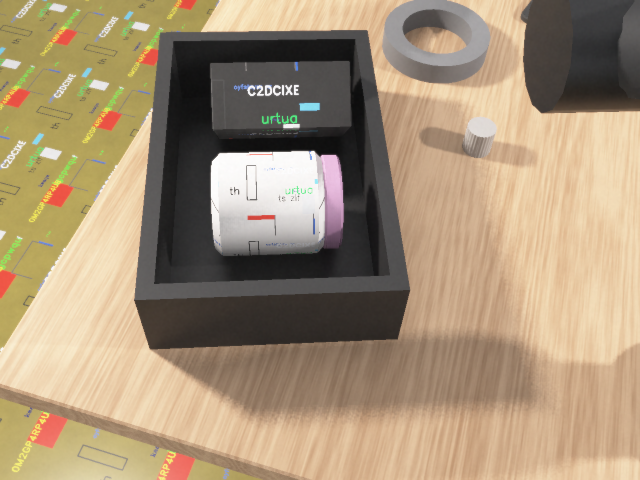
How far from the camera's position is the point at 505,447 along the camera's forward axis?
54.9 centimetres

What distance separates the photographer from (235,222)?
578 millimetres

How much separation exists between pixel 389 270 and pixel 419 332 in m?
0.082

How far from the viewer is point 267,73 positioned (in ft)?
2.115

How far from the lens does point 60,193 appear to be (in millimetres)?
1875

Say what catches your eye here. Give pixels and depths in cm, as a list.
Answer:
- cap (479, 137): 70.1 cm
- box (280, 99): 64.6 cm

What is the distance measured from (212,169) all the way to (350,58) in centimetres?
21.7

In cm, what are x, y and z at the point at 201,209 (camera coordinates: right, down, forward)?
(-10.8, -2.8, 66.8)

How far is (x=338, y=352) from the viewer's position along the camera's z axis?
0.590m

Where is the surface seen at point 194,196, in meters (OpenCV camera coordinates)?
(-0.116, -0.040, 0.677)

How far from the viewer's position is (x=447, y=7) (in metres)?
0.825

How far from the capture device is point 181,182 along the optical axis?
0.686m

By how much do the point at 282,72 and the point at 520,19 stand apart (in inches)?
14.05

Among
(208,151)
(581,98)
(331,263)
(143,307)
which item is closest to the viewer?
(581,98)

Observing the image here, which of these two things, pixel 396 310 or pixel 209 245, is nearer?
pixel 396 310

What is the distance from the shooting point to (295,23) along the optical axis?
0.836 m

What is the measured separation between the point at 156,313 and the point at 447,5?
50.3 centimetres

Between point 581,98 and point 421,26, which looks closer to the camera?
point 581,98
